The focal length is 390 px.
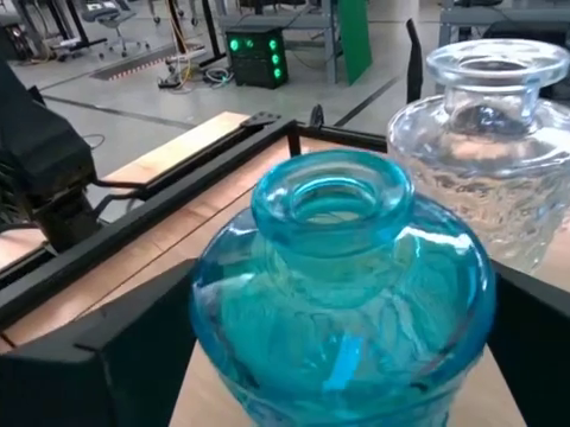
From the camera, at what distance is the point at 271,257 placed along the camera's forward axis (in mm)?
82

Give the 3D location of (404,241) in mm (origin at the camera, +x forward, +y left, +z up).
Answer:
(81, -26, -6)

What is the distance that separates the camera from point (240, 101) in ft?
10.664

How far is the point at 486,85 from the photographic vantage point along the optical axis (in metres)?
0.117

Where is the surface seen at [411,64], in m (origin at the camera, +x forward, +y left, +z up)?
(1.514, -0.512, 0.602)

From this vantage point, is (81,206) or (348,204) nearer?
(348,204)

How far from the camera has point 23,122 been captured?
1.217 feet

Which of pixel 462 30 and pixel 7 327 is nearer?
pixel 7 327

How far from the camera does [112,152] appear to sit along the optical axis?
2747 millimetres

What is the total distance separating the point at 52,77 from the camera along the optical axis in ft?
14.786

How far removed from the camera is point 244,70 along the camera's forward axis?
350.3cm

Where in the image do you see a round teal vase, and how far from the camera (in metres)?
(341, 285), 0.076 metres

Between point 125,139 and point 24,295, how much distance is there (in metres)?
2.746

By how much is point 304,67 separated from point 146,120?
60.00 inches

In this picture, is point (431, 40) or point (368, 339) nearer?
point (368, 339)

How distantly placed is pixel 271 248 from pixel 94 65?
209.24 inches

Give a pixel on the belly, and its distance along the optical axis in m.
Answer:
(210, 313), 0.082 m

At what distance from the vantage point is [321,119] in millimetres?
653

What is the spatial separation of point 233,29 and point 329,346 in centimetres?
366.4
